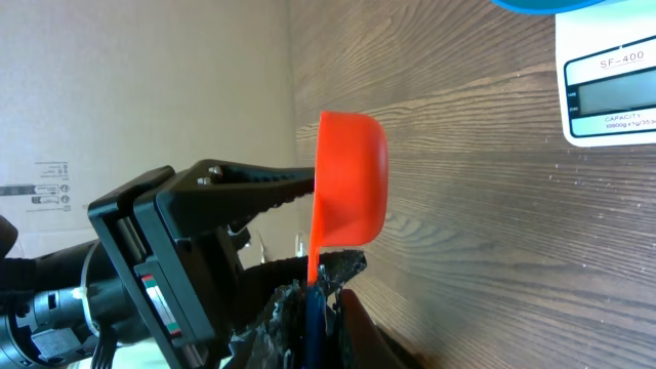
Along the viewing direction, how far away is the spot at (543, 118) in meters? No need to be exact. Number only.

0.28

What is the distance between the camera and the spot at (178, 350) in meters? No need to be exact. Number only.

0.14

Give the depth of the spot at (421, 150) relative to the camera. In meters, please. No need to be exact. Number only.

0.43

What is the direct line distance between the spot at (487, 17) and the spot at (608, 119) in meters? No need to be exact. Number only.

0.16

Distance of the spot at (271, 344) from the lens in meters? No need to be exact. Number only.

0.06

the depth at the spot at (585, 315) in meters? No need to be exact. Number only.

0.26

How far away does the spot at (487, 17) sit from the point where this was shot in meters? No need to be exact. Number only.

0.32

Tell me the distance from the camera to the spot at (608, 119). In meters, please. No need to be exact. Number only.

0.22

